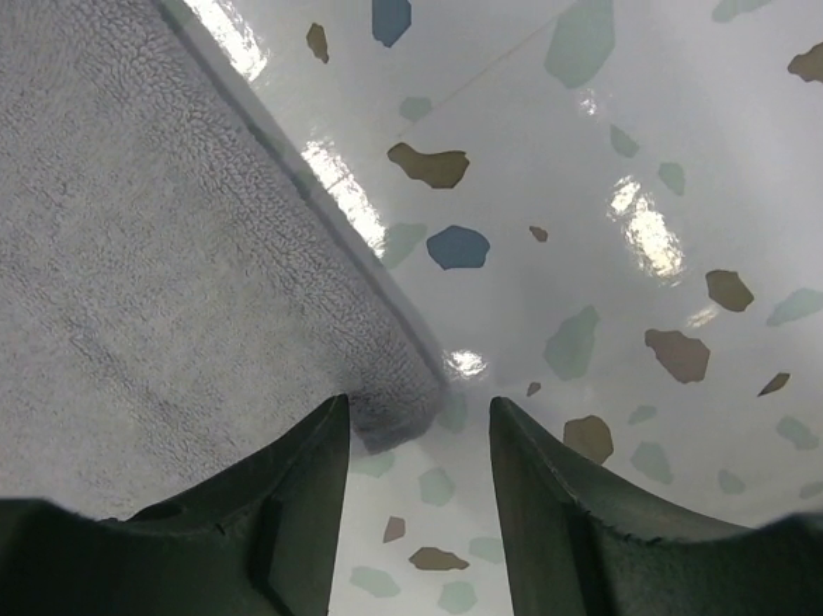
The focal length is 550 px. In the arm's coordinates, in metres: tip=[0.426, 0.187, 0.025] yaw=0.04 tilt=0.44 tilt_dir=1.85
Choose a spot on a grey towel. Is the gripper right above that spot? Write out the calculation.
Grey towel: pixel (163, 308)
Spot straight below the gripper: (423, 382)
Gap right in the picture ~ -0.077 m
Gap up in the picture ~ 0.020 m
Picture right, in the arm's axes = (cos(yaw), sin(yaw)) = (cos(0.04), sin(0.04)) = (0.999, 0.040)
Picture up, in the arm's axes = (-sin(yaw), cos(yaw)) = (-0.040, 0.999)
Move = gap right * picture right + gap up * picture up = -0.077 * (0.999, 0.040) + 0.020 * (-0.040, 0.999) = (-0.078, 0.017) m
Target = tip + move = (0.426, 0.187) + (-0.078, 0.017) = (0.348, 0.204) m
Distance to move = sqrt((-0.078)**2 + 0.017**2) = 0.080 m
Lined up (within 0.02 m)? 0.080 >= 0.02, so no
